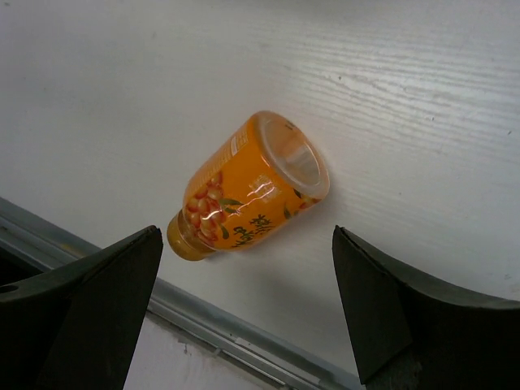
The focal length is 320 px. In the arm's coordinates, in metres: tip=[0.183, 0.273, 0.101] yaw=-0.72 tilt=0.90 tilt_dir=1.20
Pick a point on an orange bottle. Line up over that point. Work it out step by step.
Orange bottle: pixel (266, 175)
Where the gripper would land: (271, 226)
Error right in the picture ≈ 0.003 m
Error up in the picture ≈ 0.029 m
Picture right, in the arm's axes = (cos(yaw), sin(yaw)) = (cos(-0.72), sin(-0.72)) = (0.752, -0.659)
Picture up, in the arm's axes = (-sin(yaw), cos(yaw)) = (0.659, 0.752)
Move = error right · picture right + error up · picture up = 0.003 · (0.752, -0.659) + 0.029 · (0.659, 0.752) = (0.021, 0.020) m
Goal = tip + move = (0.183, 0.273) + (0.021, 0.020) = (0.204, 0.293) m
Distance to move = √(0.021² + 0.020²) = 0.029 m
Lined up already (within 0.02 m)? 0.029 ≥ 0.02, so no
